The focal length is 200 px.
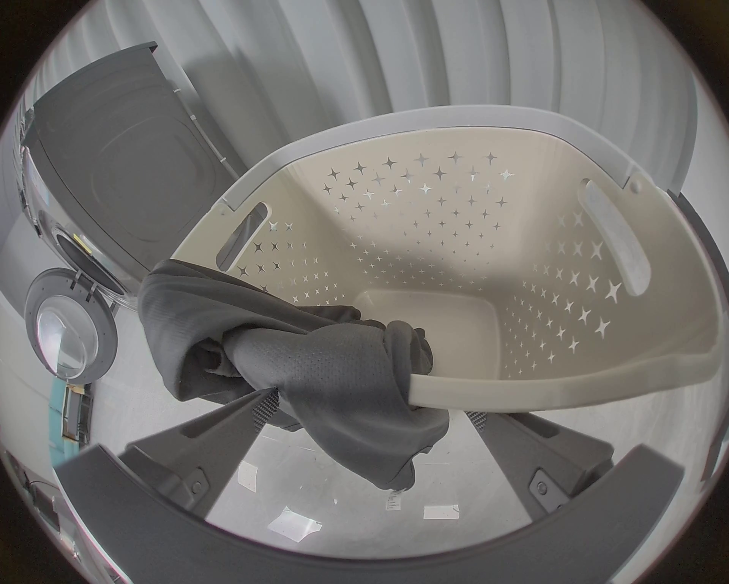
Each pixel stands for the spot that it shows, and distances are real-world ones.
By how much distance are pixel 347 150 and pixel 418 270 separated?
245 millimetres

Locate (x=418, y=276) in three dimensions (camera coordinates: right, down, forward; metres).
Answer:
(0.110, -0.029, 0.394)

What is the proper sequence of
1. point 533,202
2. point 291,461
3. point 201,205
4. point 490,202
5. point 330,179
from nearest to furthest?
point 533,202 → point 490,202 → point 330,179 → point 291,461 → point 201,205

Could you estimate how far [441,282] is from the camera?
1.261 feet

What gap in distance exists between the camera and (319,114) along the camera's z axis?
490 mm

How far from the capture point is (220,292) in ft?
0.459

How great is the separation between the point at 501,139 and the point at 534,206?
0.090 meters

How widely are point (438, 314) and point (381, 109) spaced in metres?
0.601

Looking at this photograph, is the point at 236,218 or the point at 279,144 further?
the point at 279,144

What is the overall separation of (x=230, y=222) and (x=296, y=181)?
0.116 m

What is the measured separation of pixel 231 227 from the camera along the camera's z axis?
7.98 inches

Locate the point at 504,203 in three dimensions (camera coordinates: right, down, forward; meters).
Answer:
(0.182, -0.114, 0.211)

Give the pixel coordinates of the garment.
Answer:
(334, 373)

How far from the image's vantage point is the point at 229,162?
18.64 inches

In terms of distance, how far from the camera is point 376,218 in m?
0.303

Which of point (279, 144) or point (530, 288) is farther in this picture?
point (279, 144)

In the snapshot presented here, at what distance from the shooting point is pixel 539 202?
0.175 metres

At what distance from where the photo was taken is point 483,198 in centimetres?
21.9
